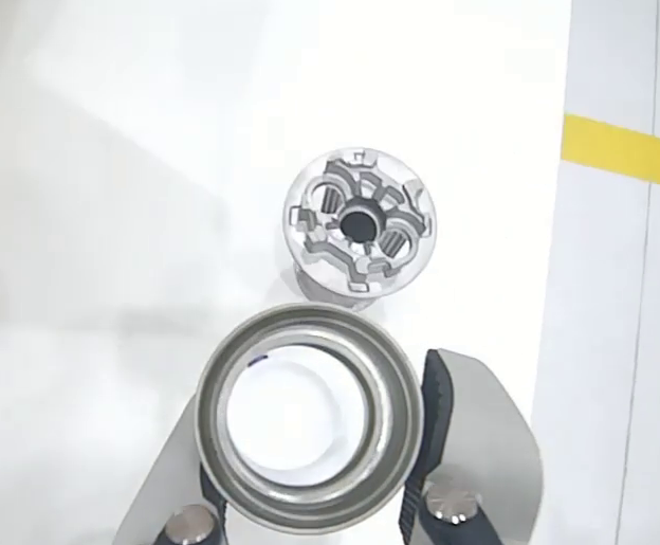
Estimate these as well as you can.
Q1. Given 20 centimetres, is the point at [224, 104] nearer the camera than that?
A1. No

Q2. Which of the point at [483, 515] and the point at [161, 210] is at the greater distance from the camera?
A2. The point at [161, 210] sits farther back.

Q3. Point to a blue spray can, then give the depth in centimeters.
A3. I can't see the blue spray can here.

